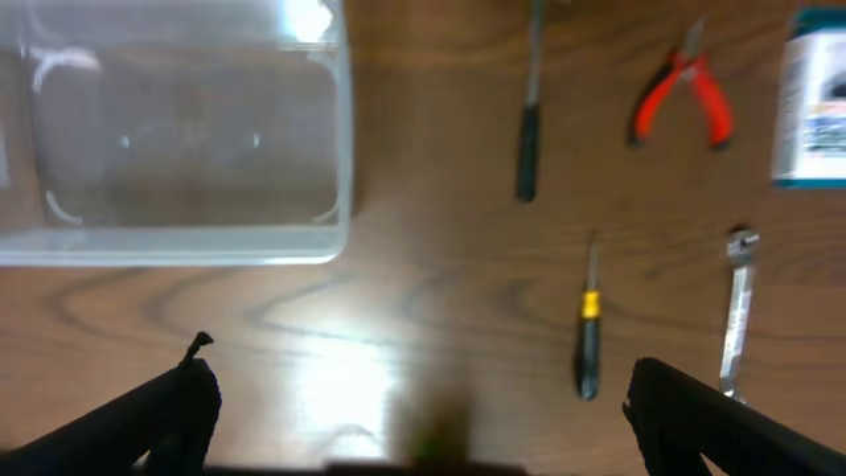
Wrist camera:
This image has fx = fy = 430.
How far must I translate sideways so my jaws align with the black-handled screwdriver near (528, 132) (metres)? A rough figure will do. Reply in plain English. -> In the left-right direction, the black-handled screwdriver near (528, 132) is displaced from the claw by 0.09 metres right.
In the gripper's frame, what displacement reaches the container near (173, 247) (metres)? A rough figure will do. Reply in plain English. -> The fingertips will meet the container near (173, 247) after a gripper-frame move of 0.23 metres left, 0.10 metres down and 0.28 metres forward.
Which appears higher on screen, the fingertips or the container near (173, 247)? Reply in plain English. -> The container near (173, 247) is higher in the camera image.
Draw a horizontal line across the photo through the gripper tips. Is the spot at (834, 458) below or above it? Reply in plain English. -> In the photo, the spot at (834, 458) is below the gripper tips.
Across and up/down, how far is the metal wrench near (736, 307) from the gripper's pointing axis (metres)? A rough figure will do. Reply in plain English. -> The alignment correction needed for the metal wrench near (736, 307) in the gripper's own frame is 0.29 metres right and 0.15 metres down.
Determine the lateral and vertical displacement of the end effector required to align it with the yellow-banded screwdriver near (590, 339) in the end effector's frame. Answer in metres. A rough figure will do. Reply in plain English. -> Aligning the claw with the yellow-banded screwdriver near (590, 339) in the gripper's own frame takes 0.15 metres right and 0.17 metres down.
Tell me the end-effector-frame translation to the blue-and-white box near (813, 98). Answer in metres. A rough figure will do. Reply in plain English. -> Measured from the fingertips in gripper coordinates, the blue-and-white box near (813, 98) lies 0.32 metres right, 0.03 metres up and 0.29 metres forward.
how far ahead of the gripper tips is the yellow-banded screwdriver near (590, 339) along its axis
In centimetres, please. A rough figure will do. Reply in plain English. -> The forward distance from the fingertips along the gripper's pointing direction to the yellow-banded screwdriver near (590, 339) is 24 centimetres.
